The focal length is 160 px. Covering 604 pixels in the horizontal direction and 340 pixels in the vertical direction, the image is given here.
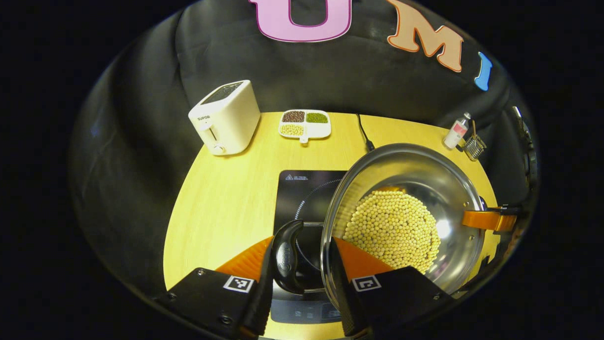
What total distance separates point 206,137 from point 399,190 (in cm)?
34.0

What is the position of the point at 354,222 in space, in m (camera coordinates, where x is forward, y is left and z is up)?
(0.162, -0.059, -0.067)

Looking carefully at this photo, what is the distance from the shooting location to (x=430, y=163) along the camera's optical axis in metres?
0.152

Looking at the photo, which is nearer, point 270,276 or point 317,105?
point 270,276

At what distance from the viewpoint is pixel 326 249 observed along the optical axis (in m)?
0.107

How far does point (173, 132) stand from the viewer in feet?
1.267

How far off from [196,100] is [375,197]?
1.797 ft

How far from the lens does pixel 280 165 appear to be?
0.292 m

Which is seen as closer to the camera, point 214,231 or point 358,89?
point 214,231

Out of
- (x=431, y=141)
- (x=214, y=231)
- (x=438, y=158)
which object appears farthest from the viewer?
(x=431, y=141)

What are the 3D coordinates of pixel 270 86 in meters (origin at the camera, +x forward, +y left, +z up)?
(0.369, 0.087, 0.258)

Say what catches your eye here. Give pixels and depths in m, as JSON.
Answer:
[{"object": "tabletop", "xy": [224, 197], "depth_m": 0.251}]

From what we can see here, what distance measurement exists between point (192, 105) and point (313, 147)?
429mm

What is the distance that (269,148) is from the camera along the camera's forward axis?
1.066ft

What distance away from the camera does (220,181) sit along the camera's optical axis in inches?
10.75

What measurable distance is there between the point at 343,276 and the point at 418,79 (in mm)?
564

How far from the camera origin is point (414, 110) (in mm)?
412

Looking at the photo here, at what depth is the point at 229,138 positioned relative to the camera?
0.877 feet
